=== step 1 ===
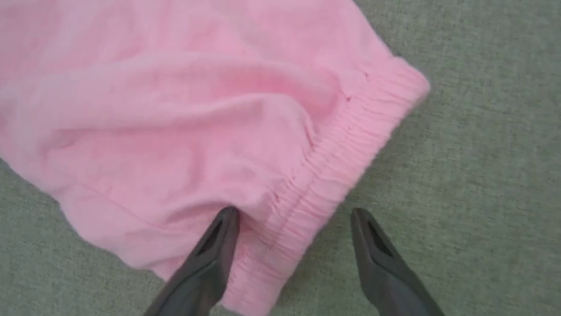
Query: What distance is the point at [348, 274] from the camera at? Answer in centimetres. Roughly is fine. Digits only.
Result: 12
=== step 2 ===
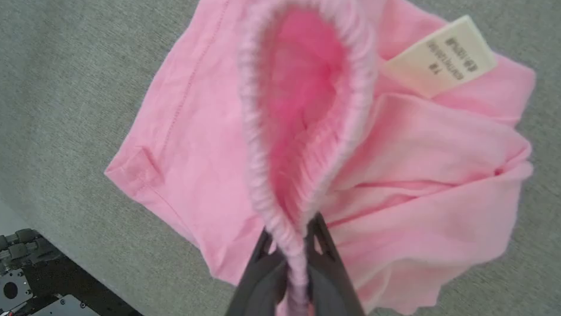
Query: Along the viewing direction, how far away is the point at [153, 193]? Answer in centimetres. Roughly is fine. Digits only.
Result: 18
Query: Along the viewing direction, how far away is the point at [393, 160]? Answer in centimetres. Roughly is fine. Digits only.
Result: 14
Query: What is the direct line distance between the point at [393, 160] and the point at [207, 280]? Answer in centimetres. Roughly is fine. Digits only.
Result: 14
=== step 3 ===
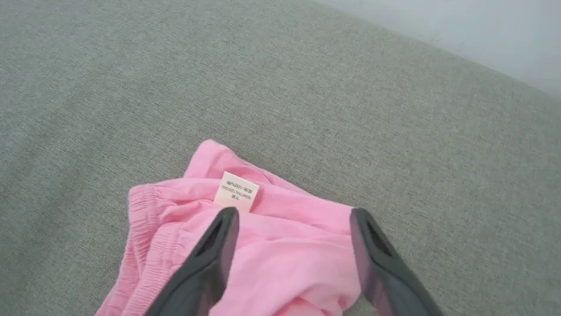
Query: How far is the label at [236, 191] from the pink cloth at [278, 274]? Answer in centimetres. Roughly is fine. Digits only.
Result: 6
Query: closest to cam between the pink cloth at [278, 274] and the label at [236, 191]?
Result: pink cloth
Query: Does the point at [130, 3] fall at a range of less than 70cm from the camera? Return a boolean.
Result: true
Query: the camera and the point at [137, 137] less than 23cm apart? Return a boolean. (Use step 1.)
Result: true
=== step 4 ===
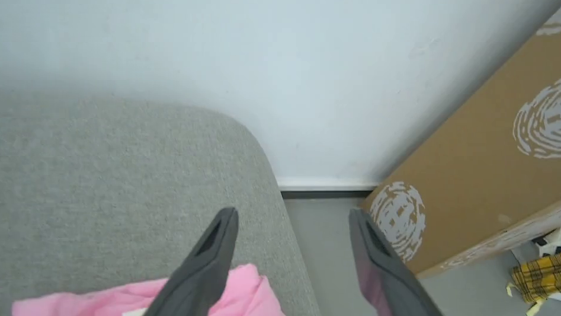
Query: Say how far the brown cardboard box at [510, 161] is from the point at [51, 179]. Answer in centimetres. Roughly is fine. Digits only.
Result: 57
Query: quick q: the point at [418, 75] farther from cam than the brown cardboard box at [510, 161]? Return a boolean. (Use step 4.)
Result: true
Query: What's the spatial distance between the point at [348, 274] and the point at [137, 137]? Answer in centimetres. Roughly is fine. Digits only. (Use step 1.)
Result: 11
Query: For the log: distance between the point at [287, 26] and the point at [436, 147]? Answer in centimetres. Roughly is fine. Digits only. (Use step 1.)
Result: 8
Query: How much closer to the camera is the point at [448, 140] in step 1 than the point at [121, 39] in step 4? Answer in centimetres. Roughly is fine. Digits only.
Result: 26
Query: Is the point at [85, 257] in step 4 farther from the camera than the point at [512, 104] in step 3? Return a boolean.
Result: false
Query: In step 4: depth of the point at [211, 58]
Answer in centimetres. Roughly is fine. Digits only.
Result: 43
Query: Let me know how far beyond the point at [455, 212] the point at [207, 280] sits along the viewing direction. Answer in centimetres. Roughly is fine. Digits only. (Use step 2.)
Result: 5
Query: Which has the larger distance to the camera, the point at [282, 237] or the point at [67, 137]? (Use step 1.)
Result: point at [67, 137]
